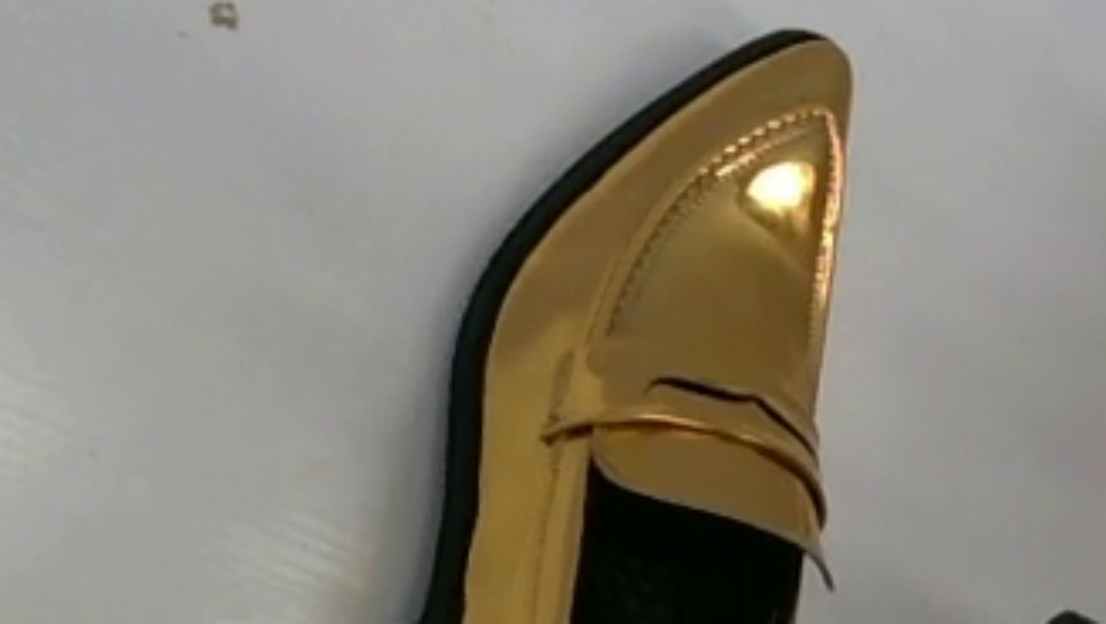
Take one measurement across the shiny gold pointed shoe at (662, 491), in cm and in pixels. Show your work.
Actual size ≈ 10.1 cm
Edge pixels: (450, 437), (816, 531)
Size in the image = √((816 - 450)² + (531 - 437)²) = 378 px
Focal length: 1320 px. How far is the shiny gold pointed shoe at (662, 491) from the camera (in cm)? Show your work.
Distance = focal length × actual size / size in the image = 1320 × 10.1 / 378 = 35.3 cm
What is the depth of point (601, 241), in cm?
35.3
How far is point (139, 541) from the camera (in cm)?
34.7
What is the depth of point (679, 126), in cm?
37.1
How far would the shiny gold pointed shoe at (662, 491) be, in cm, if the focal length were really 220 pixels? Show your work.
Distance = focal length × actual size / size in the image = 220 × 10.1 / 378 = 5.9 cm
